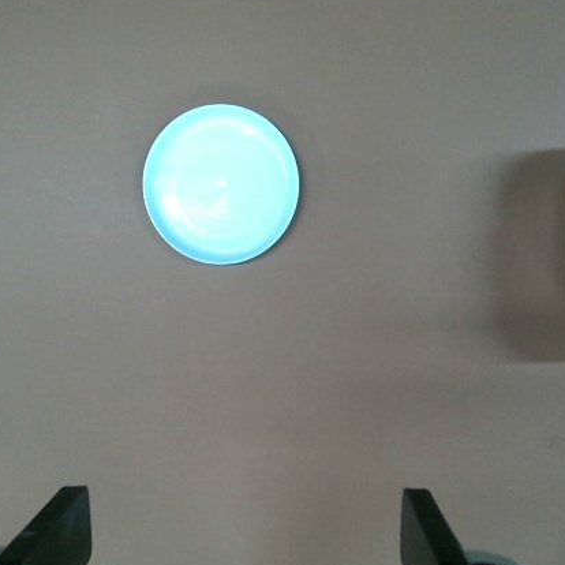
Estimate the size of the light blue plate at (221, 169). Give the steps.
Actual size ~ 18.6 cm
Opposite edges: (221, 104), (221, 264)
Apparent size = 264 - 104 = 160 px
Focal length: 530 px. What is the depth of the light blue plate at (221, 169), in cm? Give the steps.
Depth = focal length * actual size / apparent size = 530 * 18.6 / 160 = 61.6 cm
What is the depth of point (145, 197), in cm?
62.6
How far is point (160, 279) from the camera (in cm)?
65.7
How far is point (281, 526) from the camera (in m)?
0.698
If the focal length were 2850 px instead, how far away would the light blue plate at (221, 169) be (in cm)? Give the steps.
Depth = focal length * actual size / apparent size = 2850 * 18.6 / 160 = 331.3 cm
